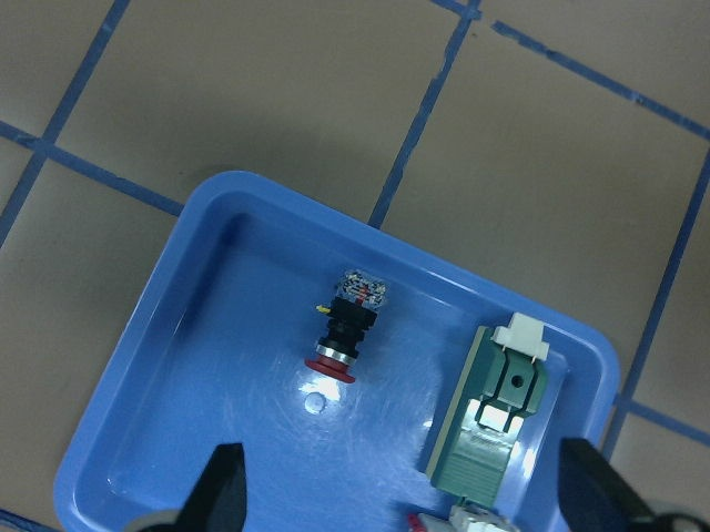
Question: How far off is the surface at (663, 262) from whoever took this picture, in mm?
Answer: 417 millimetres

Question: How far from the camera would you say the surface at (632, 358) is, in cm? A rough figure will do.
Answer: 41 centimetres

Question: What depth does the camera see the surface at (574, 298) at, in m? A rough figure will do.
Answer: 0.41 metres

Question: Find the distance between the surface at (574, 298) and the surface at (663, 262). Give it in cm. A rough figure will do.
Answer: 8 centimetres

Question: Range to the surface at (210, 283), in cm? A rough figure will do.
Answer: 37 centimetres

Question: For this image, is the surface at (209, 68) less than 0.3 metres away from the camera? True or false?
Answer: False

